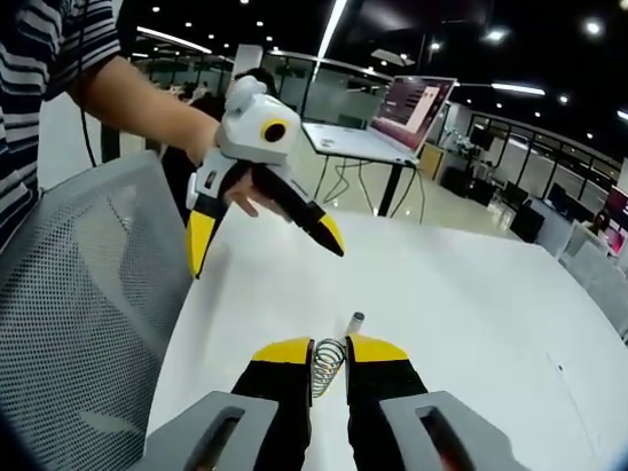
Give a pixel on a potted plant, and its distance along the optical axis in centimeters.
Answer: This photo doesn't show any potted plant.
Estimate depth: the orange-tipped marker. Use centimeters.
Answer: The camera can't see the orange-tipped marker from here.
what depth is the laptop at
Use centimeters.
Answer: Around 60.9 cm.
